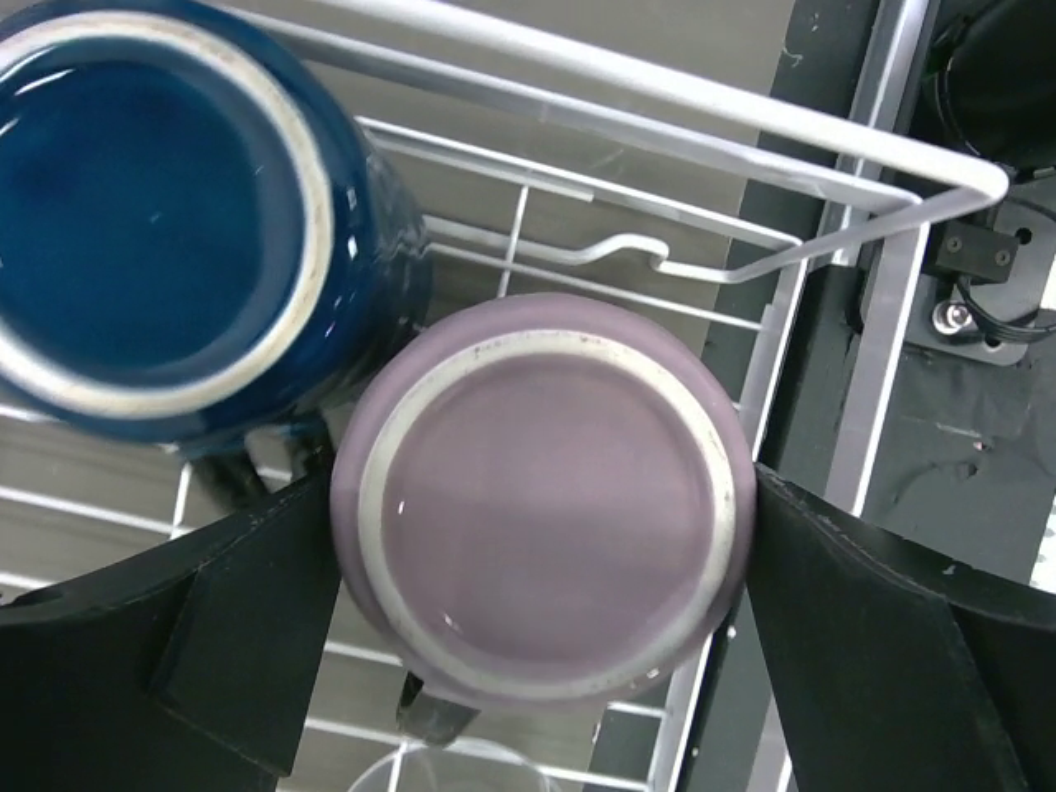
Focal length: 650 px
To drag a cursor across this photo from the mauve mug at 545,495 to the inverted navy mug at 157,207, which way would you move the mouse, left or right?
1) right
2) left
=> 2) left
Which half of the photo should I crop off to keep the inverted navy mug at 157,207, right or left?
1) right
2) left
=> 1) right
